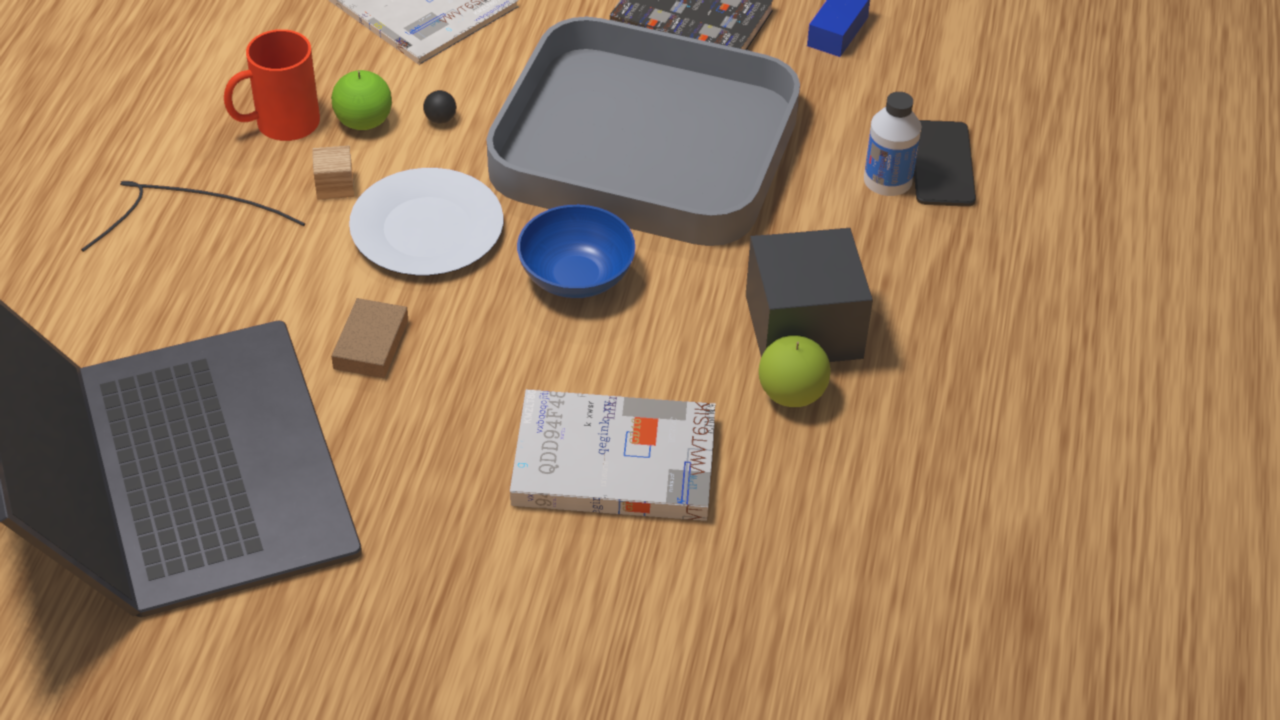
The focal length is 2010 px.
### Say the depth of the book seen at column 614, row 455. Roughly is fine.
2.0m

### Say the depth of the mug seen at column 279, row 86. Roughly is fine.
2.3m

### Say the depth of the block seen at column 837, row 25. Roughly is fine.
2.5m

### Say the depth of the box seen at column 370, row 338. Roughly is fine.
2.1m

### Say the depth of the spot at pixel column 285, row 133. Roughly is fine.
2.3m

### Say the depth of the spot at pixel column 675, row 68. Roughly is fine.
2.4m

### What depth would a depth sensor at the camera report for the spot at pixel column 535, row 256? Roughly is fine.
2.2m

